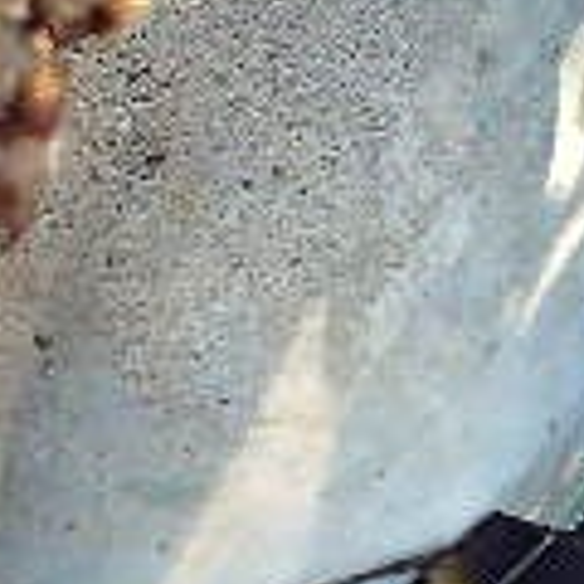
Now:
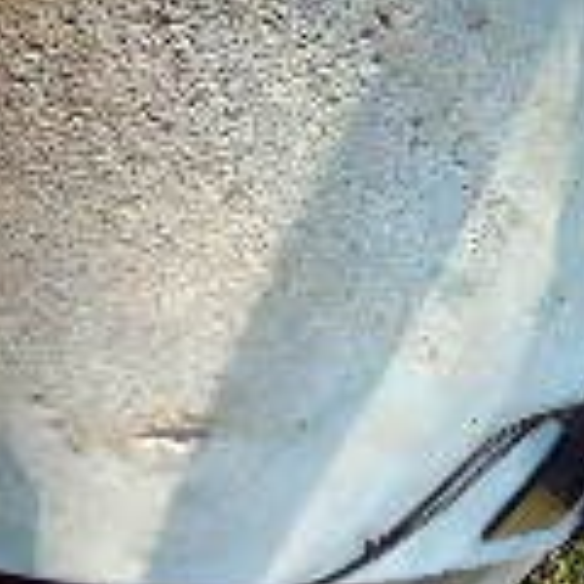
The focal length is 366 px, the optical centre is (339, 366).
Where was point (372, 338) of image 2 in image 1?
[73, 537]
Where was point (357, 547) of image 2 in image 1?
out of view
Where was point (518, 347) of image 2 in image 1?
[312, 526]
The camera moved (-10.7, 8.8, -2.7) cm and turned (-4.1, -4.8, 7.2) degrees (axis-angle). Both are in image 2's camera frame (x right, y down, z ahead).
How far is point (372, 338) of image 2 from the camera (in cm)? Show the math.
Match in image 1: (73, 537)
Lens distortion: too large to triangulate
Depth ≈ 16.6 cm
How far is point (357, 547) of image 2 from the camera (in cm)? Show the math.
Match in image 1: out of view, so can't triangulate
Depth ≈ 26.2 cm
